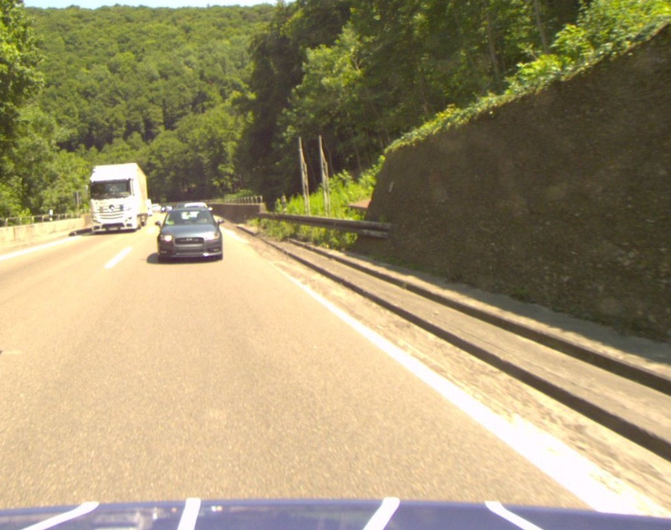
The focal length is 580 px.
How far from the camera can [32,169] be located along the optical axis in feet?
140

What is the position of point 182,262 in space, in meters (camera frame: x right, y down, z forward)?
(-4.22, -0.05, 15.29)

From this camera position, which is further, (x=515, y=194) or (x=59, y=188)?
(x=59, y=188)

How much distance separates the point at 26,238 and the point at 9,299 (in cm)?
1720

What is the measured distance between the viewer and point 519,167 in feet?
27.3

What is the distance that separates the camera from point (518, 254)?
787cm

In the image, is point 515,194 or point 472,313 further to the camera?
point 515,194

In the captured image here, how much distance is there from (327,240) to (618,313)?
1007 centimetres

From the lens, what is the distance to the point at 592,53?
808 cm

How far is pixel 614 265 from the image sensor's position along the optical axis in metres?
6.37

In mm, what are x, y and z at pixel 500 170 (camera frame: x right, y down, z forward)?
(2097, -1332, 8756)

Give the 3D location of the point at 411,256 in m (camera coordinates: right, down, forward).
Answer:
(1.14, -0.19, 10.92)

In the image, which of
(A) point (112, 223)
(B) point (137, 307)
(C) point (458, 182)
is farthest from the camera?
(A) point (112, 223)

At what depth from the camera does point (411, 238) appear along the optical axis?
11095mm

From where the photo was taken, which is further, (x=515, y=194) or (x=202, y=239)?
(x=202, y=239)

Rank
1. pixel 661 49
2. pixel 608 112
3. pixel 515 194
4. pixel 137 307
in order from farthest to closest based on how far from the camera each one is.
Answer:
pixel 137 307 > pixel 515 194 > pixel 608 112 > pixel 661 49

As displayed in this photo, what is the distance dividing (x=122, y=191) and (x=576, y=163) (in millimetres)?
29722

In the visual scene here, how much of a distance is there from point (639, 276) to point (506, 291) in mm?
2016

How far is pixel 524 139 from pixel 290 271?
652cm

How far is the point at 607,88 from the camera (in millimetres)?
7074

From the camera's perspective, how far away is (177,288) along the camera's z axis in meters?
10.9

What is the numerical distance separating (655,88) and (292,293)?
6039 mm

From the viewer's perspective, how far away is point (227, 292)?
34.5ft
